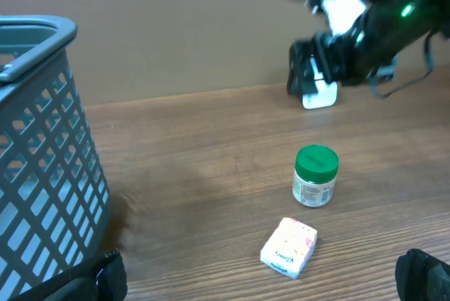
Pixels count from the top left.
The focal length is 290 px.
What distance is the jar at 315,175 from the camera at?
a. 25.8 in
b. 17.0 in
b. 17.0 in
teleop check: sideways distance from claw to the pink-and-white box at 290,247?
a. right by 1.3 in
b. left by 1.3 in
a. right by 1.3 in
Determine whether the basket at 33,161 is within 6 in of the end-effector fingertips.
a. No
b. Yes
a. No
Camera-to-pink-and-white box at 290,247 range?
a. 30.8 in
b. 15.7 in
b. 15.7 in
